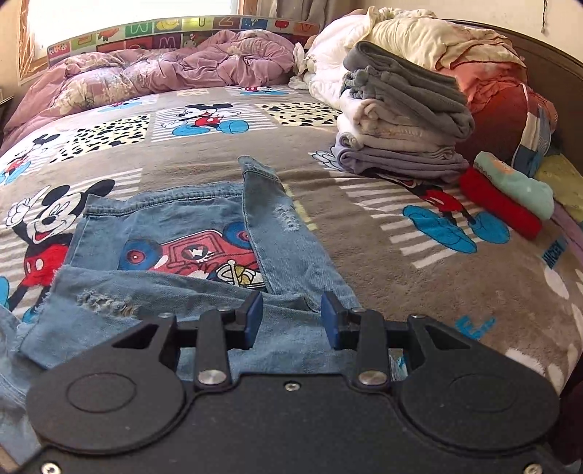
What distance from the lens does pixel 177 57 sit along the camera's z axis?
107.5 cm

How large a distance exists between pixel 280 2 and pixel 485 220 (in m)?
1.645

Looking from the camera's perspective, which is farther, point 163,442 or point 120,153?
point 120,153

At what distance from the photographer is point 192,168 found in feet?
1.319

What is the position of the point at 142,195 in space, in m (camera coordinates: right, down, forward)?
(-0.200, -0.052, 0.320)

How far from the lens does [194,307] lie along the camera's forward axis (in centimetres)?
19.7

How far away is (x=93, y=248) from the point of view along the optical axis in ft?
0.788

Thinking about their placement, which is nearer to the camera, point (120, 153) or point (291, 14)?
point (120, 153)

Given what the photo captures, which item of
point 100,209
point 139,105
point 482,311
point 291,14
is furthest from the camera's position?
point 291,14

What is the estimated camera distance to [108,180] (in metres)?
0.364

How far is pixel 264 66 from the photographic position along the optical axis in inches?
43.27

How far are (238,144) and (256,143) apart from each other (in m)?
0.038

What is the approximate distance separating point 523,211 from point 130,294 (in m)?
0.580

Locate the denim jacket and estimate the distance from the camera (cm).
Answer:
(174, 233), 27.7 cm

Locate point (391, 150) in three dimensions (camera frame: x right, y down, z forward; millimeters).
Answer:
(177, -152, 449)

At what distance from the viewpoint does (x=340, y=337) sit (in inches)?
3.54

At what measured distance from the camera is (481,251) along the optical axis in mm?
314

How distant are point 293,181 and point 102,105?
1.073 m
